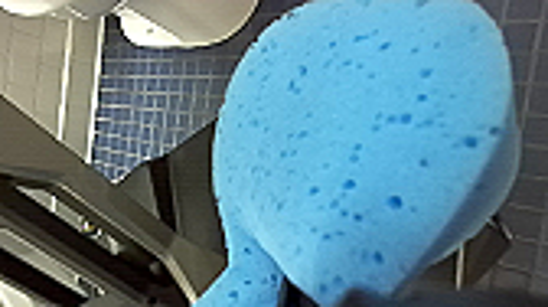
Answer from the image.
Input: Is point (119, 96) further away from the camera than point (181, 184)? True or false?
Output: true
Input: How much more distant than point (151, 262) is the dark blue tiled floor @ (154, 99)? In centimeters, please.
Output: 57.8 cm
Input: From this vantage point, how far off is point (194, 145)? In centimeters, please.
Output: 55.1 cm
Input: Looking at this photo, what's the depth of point (89, 60)? In centimeters, please.
Output: 96.2 cm
Input: Let me know the depth of point (154, 223). In centimeters, please.
Output: 29.7 cm
